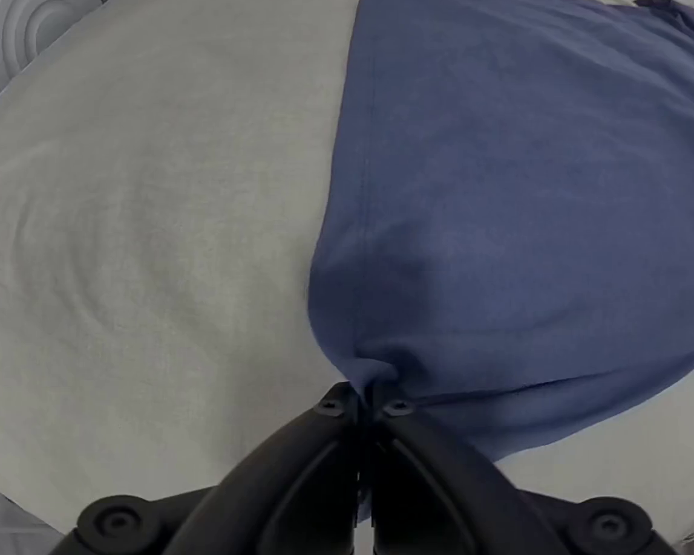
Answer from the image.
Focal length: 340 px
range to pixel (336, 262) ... 14.7 centimeters
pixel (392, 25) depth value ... 24.1 centimeters
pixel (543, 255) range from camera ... 13.6 centimeters
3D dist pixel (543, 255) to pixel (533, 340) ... 3.9 centimeters
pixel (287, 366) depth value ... 13.1 centimeters
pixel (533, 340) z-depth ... 12.4 centimeters
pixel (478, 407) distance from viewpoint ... 12.0 centimeters
